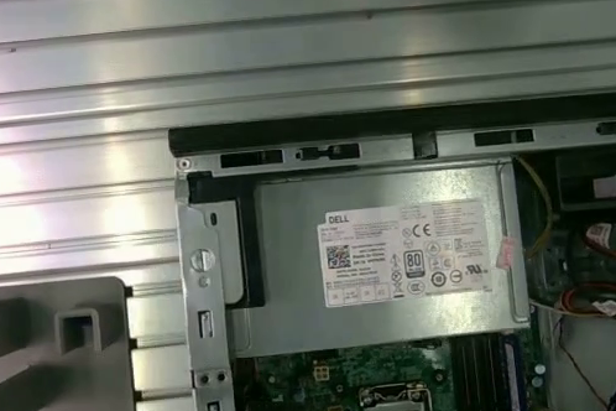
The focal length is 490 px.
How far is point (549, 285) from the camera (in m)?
0.36
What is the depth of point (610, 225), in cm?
30.7
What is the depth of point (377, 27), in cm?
38.3
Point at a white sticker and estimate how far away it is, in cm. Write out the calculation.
Position in the image: (418, 250)
Edges: (320, 261), (487, 244)
Span in pixels = √((487 - 320)² + (261 - 244)²) = 168 px
Physical span ≈ 7.7 cm
Distance from the camera = focal length · physical span / span in pixels = 490 · 7.7 / 168 = 22.5 cm
